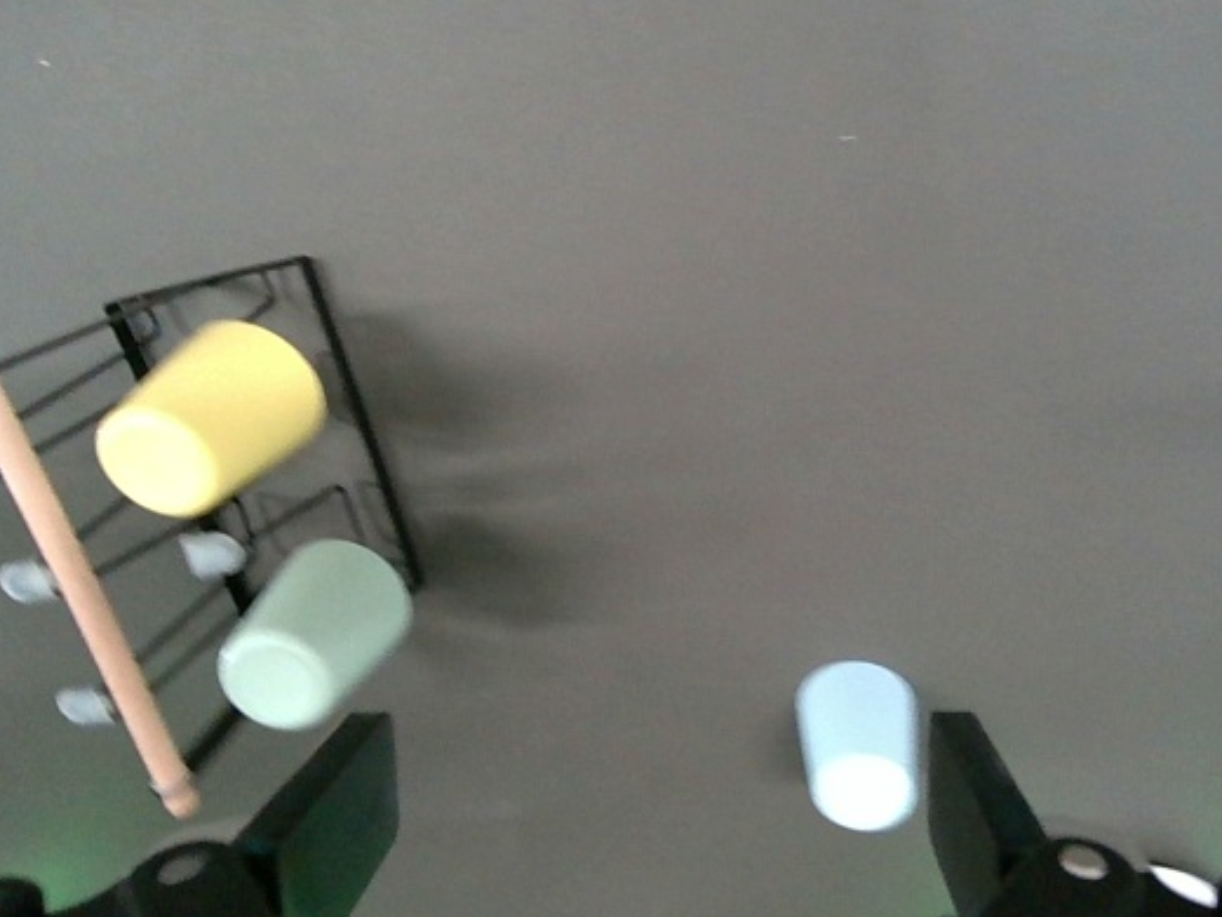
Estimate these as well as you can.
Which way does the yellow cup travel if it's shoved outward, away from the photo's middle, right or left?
left
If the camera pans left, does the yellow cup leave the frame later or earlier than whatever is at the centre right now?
later
